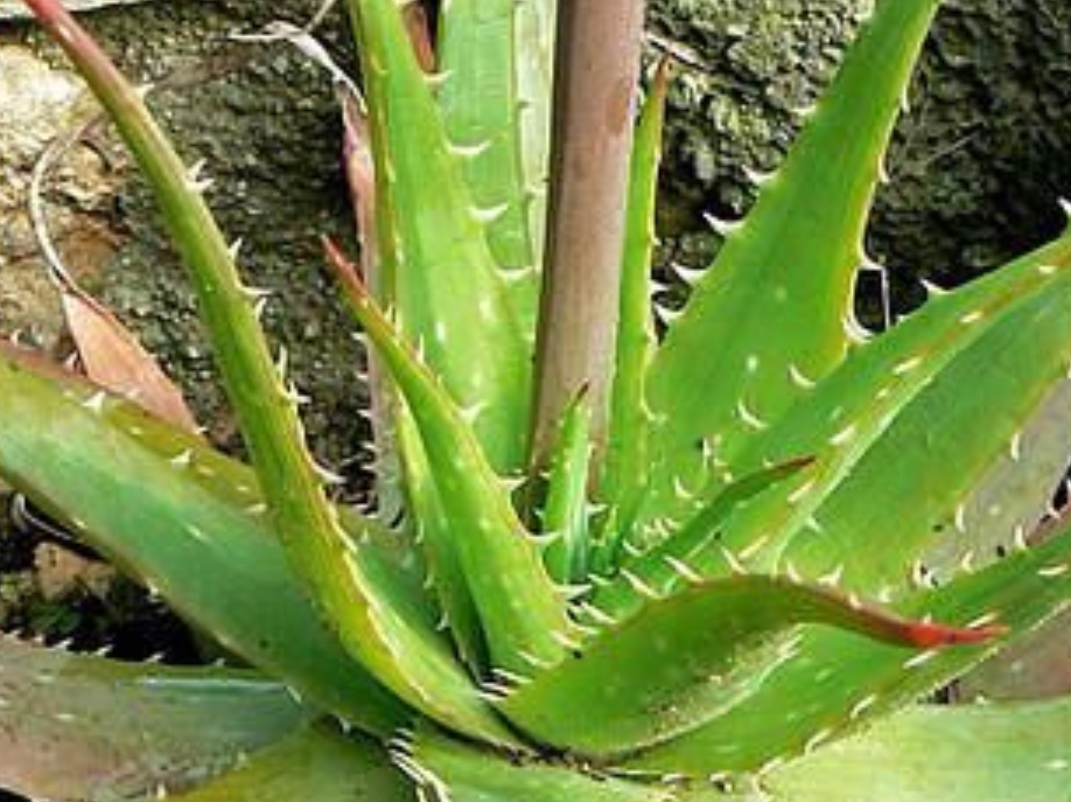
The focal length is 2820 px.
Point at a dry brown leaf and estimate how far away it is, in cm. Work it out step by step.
Position in the image: (124, 362)
Endpoints: (64, 299), (194, 432)
Size in the image = √((194 - 64)² + (432 - 299)²) = 186 px
True size ≈ 6.2 cm
Distance = focal length × true size / size in the image = 2820 × 6.2 / 186 = 94.0 cm
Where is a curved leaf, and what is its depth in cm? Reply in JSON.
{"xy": [421, 187], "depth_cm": 77.4}
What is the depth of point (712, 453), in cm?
79.4
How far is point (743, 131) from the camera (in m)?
0.978
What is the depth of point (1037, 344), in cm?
79.9
